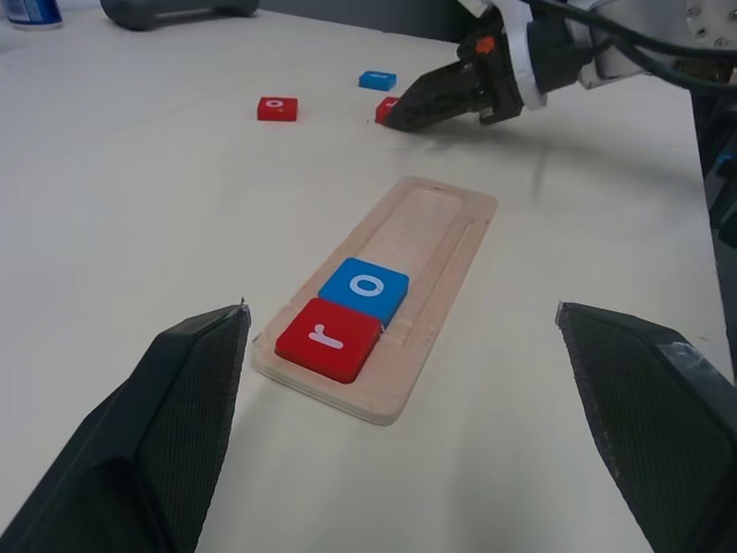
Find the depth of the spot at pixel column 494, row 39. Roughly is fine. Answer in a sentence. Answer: From the lens, the spot at pixel column 494, row 39 is about 11 in away.
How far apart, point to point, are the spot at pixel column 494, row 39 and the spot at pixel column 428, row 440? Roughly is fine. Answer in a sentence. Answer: In the real scene, the spot at pixel column 494, row 39 and the spot at pixel column 428, row 440 are separated by 10 in, point to point.
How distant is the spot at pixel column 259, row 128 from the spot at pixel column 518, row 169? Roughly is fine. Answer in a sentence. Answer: The distance from the spot at pixel column 518, row 169 to the spot at pixel column 259, row 128 is 8 in.
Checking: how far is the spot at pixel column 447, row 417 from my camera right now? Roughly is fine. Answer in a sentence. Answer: From where the picture was taken, the spot at pixel column 447, row 417 is about 6 in away.
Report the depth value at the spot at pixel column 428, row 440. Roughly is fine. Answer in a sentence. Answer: The z-distance from the camera to the spot at pixel column 428, row 440 is 6 in.
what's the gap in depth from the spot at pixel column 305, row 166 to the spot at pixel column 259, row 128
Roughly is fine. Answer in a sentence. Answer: The spot at pixel column 259, row 128 sits deeper in the scene than the spot at pixel column 305, row 166, by 2 in.
